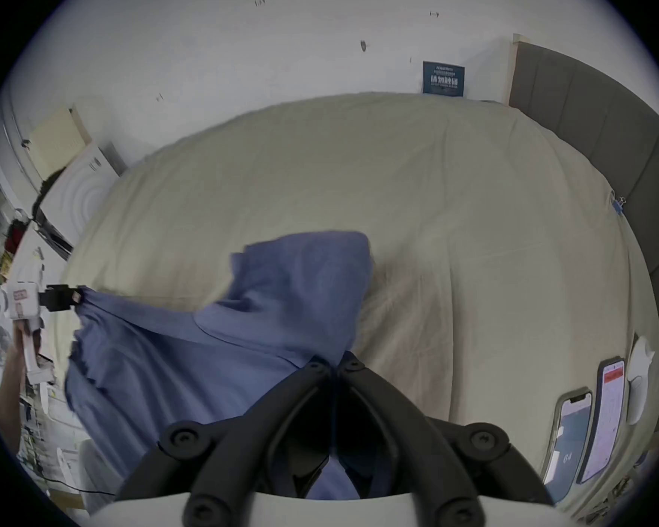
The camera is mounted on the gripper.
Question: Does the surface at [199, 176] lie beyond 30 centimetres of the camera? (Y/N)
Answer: Y

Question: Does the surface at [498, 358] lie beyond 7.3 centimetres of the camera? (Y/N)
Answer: Y

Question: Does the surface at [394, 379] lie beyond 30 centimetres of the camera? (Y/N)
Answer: N

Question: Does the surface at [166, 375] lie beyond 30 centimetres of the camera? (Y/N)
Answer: N

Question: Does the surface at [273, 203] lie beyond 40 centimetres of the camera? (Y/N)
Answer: N

